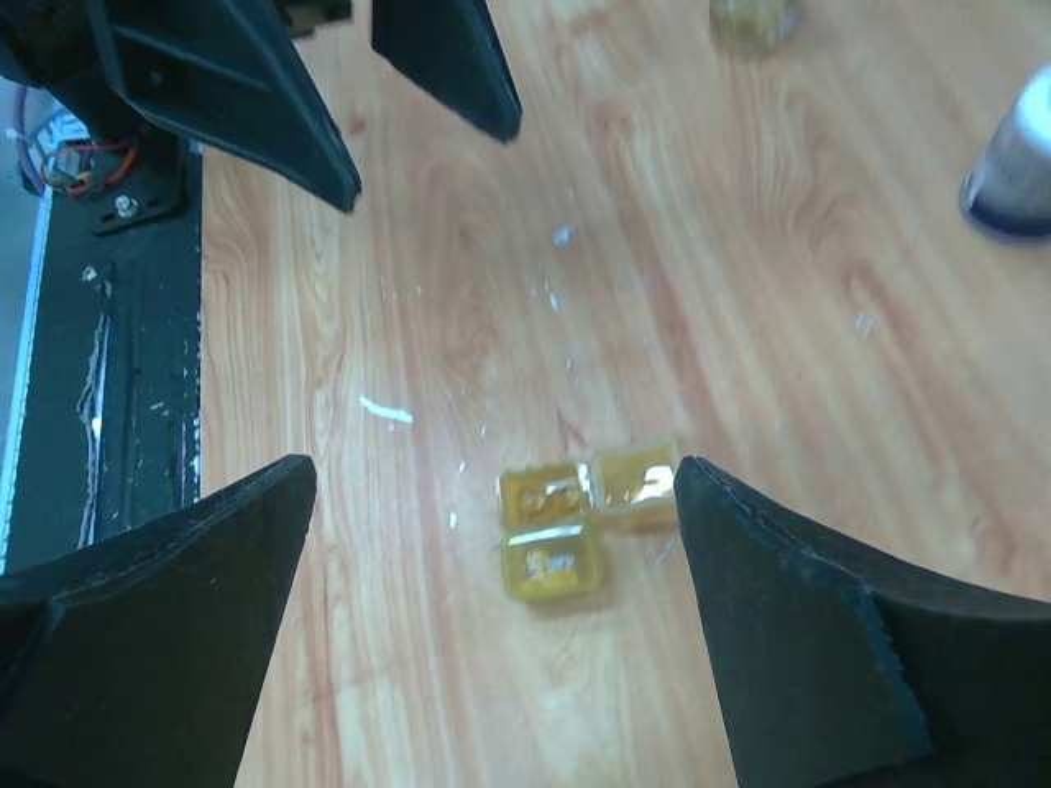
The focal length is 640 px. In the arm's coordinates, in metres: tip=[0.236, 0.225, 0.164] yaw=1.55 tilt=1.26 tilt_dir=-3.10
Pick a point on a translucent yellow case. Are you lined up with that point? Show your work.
Translucent yellow case: at (555, 562)
Spot straight below the gripper: (564, 553)
Gap right in the picture: about -0.004 m
Gap up in the picture: about -0.004 m
Picture right, in the arm's axes = (cos(yaw), sin(yaw)) = (cos(1.55), sin(1.55)) = (0.021, 1.000)
Picture up, in the arm's axes = (-sin(yaw), cos(yaw)) = (-1.000, 0.021)
Move = gap right * picture right + gap up * picture up = -0.004 * (0.021, 1.000) + (-0.004) * (-1.000, 0.021) = (0.004, -0.004) m
Target = tip + move = (0.236, 0.225) + (0.004, -0.004) = (0.240, 0.221) m
Distance to move = sqrt(0.004^2 + (-0.004)^2) = 0.006 m
Lined up (within 0.02 m)? 0.006 < 0.02, so yes
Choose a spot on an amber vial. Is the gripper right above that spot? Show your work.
Amber vial: at (746, 25)
Spot straight below the gripper: (564, 553)
Gap right in the picture: about 0.114 m
Gap up in the picture: about 0.296 m
Picture right, in the arm's axes = (cos(yaw), sin(yaw)) = (cos(1.55), sin(1.55)) = (0.021, 1.000)
Picture up, in the arm's axes = (-sin(yaw), cos(yaw)) = (-1.000, 0.021)
Move = gap right * picture right + gap up * picture up = 0.114 * (0.021, 1.000) + 0.296 * (-1.000, 0.021) = (-0.294, 0.120) m
Target = tip + move = (0.236, 0.225) + (-0.294, 0.120) = (-0.058, 0.345) m
Distance to move = sqrt((-0.294)^2 + 0.120^2) = 0.318 m
Lined up (within 0.02 m)? 0.318 >= 0.02, so no
